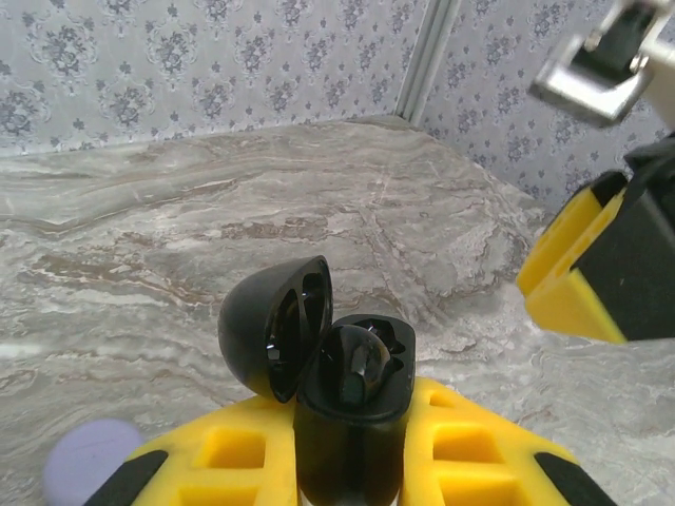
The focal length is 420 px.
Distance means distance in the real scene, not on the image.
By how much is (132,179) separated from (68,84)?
0.129 metres

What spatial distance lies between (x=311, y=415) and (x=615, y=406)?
39.8 cm

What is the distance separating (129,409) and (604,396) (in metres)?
0.386

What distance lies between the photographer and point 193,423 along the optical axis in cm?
6.9

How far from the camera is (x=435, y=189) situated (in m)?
0.605

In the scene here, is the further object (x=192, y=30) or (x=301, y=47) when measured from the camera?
(x=301, y=47)

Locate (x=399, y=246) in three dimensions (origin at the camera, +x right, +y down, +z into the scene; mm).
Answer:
(64, -9, 473)

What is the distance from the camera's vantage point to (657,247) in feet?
0.489

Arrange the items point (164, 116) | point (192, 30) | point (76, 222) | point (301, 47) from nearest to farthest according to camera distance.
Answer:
point (76, 222)
point (192, 30)
point (164, 116)
point (301, 47)

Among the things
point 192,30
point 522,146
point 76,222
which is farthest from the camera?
point 522,146

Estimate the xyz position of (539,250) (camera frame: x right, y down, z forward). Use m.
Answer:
(0.107, -0.002, 0.224)

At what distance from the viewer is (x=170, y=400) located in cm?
27.4

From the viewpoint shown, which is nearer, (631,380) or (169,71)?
(631,380)

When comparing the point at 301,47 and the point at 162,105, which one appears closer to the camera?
the point at 162,105

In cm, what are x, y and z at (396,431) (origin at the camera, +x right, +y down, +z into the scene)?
(0.9, 2.9, 6.6)

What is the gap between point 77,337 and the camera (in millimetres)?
293

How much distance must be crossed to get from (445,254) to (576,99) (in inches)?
12.27

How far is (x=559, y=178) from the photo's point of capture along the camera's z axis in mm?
696

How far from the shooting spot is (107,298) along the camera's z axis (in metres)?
0.325

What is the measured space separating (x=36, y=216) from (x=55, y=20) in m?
0.207

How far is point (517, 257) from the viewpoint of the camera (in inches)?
20.13

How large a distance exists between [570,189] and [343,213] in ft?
1.412

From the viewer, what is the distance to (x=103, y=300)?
1.058ft
